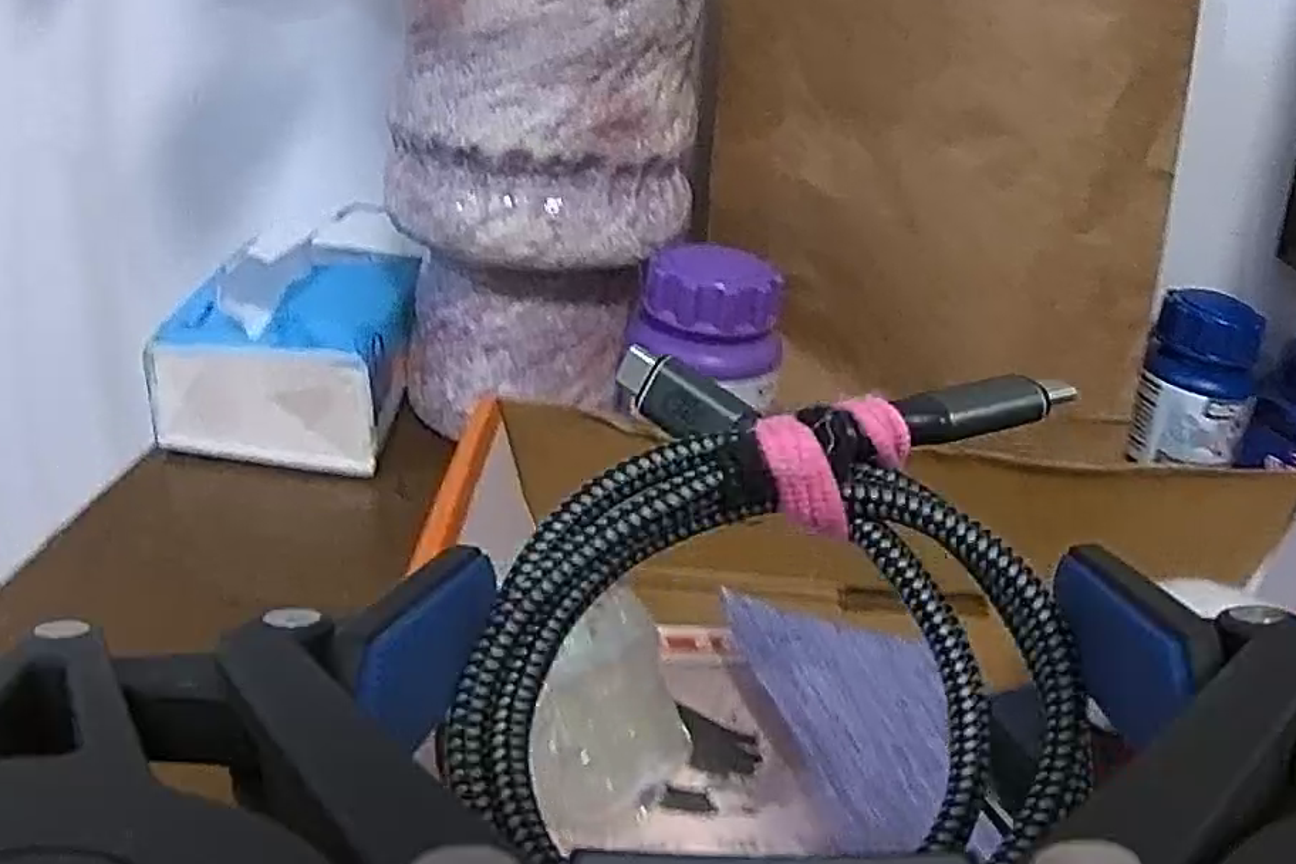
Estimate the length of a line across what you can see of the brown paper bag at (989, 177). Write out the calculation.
Real span ~ 19.9 cm
Endpoints: (712, 139), (1170, 203)
Span in the image = sqrt((1170 - 712)**2 + (203 - 139)**2) = 462 px
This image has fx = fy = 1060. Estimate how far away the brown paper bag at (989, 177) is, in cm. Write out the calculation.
Depth = focal length * real span / span in the image = 1060 * 19.9 / 462 = 45.7 cm
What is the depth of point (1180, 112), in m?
0.429
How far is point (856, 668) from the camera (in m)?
0.310
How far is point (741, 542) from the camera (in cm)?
37.5
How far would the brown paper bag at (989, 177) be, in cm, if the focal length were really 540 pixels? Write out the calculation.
Depth = focal length * real span / span in the image = 540 * 19.9 / 462 = 23.3 cm
